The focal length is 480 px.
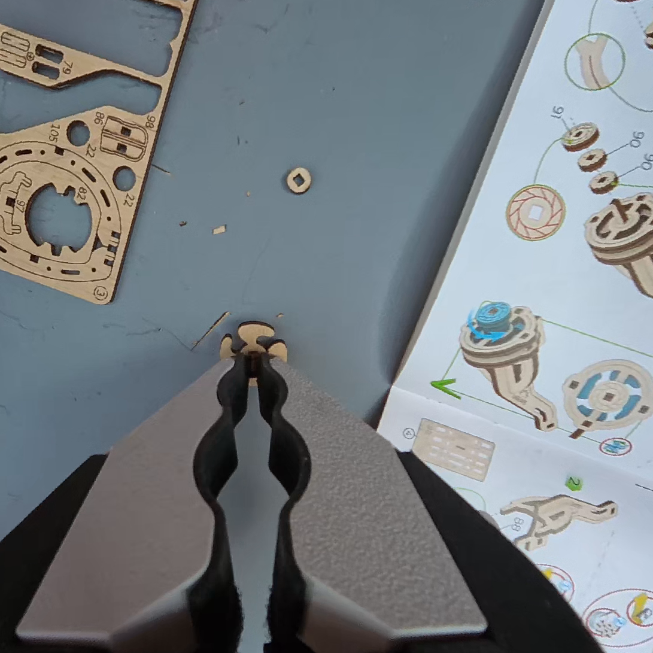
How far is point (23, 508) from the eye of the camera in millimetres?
160

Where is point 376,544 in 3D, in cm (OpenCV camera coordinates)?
(0.7, 3.5, 7.4)

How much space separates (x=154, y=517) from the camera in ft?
0.242

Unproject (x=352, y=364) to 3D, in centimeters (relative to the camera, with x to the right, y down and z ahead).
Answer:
(0.7, 1.4, 16.1)

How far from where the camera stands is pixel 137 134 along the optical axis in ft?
0.518

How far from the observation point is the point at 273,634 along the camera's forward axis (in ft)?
0.512

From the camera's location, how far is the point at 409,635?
6.0 cm

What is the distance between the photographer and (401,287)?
161 mm

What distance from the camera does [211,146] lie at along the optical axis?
162 mm

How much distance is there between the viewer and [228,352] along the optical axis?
0.156m

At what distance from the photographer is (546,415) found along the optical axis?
0.497ft
